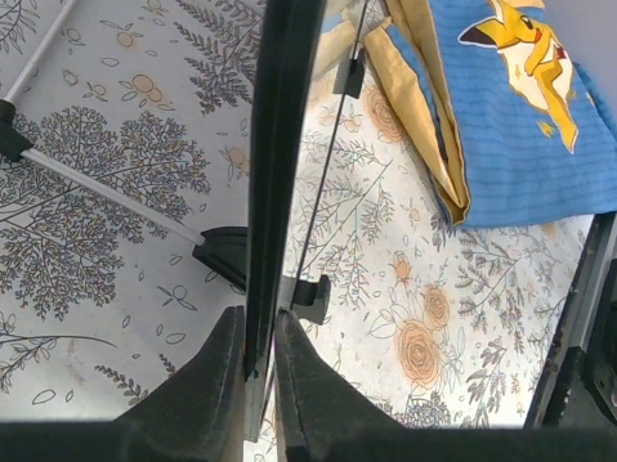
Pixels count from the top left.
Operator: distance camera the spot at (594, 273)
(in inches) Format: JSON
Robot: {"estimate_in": 22.4}
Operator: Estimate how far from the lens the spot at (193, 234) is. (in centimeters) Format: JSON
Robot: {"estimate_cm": 25.9}
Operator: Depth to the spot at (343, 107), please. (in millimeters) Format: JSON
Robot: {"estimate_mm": 374}
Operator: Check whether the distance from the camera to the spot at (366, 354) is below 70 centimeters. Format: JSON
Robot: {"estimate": true}
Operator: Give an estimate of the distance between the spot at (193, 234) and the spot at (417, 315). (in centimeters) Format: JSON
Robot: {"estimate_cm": 16.6}
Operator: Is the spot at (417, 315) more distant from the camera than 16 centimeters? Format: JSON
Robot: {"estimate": true}
